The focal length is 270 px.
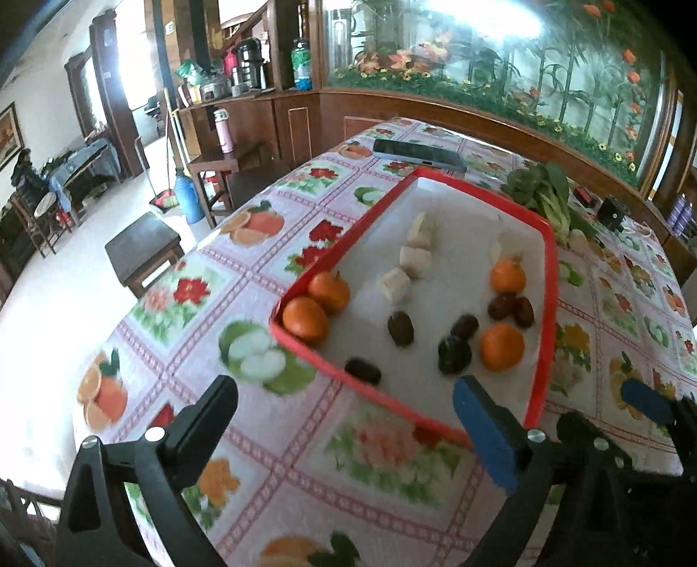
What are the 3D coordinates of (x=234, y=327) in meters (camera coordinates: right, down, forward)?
(-0.096, 0.036, 0.210)

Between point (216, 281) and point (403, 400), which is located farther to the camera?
point (216, 281)

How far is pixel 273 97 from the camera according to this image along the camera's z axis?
110.2cm

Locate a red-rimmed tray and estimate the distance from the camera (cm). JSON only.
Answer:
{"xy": [550, 278], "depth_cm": 22.1}

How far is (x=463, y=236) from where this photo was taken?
0.947 ft

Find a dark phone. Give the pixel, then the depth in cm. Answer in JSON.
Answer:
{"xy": [418, 151], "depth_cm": 43.1}

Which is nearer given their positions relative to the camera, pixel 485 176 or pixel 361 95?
pixel 485 176

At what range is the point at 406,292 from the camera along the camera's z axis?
0.217 m

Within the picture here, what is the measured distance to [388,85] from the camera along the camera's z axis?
1.035m

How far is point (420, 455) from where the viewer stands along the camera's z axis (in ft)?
0.484

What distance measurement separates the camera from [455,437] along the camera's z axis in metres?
0.137

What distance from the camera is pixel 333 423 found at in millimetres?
164

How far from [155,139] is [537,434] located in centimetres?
473.3

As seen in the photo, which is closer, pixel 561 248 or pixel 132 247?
pixel 561 248

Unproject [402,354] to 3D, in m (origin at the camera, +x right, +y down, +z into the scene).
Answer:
(0.041, 0.053, 0.195)

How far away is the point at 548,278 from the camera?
22.8 cm

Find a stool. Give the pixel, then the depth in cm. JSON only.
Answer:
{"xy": [143, 243], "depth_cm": 72.7}

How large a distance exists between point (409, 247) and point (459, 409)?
0.534ft

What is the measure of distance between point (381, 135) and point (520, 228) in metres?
0.337

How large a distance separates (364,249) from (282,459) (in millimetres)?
200
